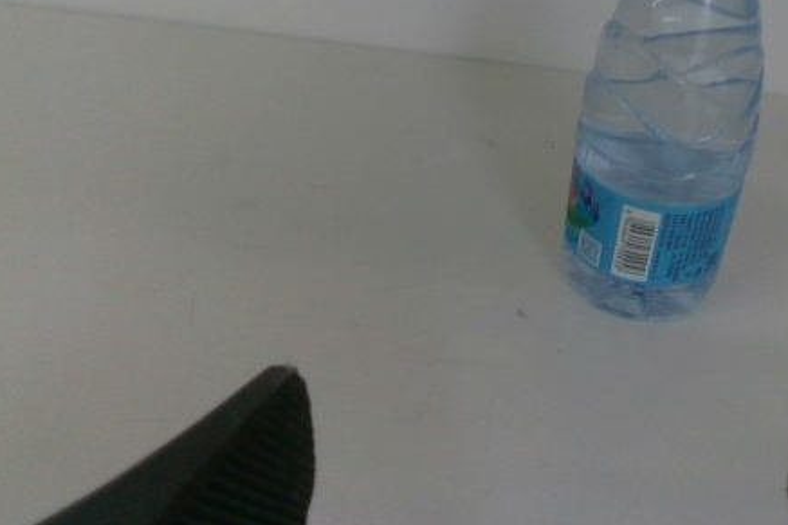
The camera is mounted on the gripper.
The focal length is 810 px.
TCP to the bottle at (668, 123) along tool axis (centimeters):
18
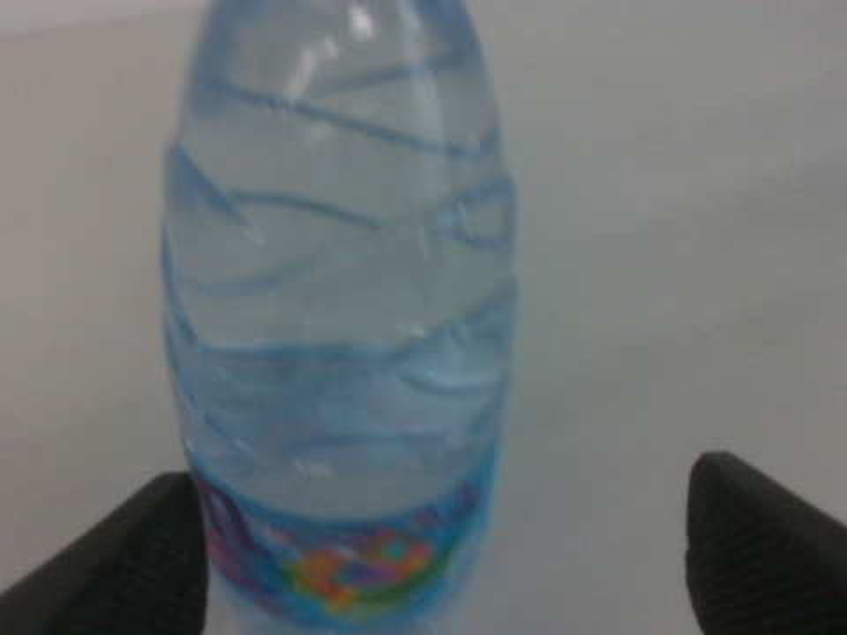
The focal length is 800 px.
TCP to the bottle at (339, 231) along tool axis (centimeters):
21
